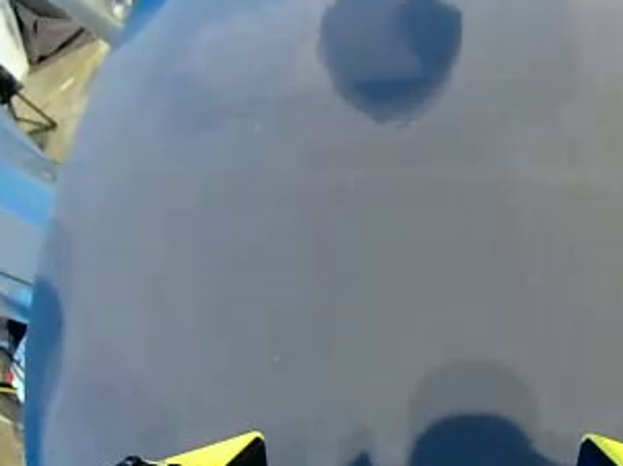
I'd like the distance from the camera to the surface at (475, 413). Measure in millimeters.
Seen from the camera, the surface at (475, 413) lies at a depth of 200 millimeters.

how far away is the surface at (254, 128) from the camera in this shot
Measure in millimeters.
The surface at (254, 128) lies at roughly 327 millimeters from the camera.

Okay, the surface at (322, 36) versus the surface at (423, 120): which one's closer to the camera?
Between the surface at (423, 120) and the surface at (322, 36), the nearer to the camera turns out to be the surface at (423, 120).

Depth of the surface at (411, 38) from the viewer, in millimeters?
In camera coordinates, the surface at (411, 38) has a depth of 314 millimeters.

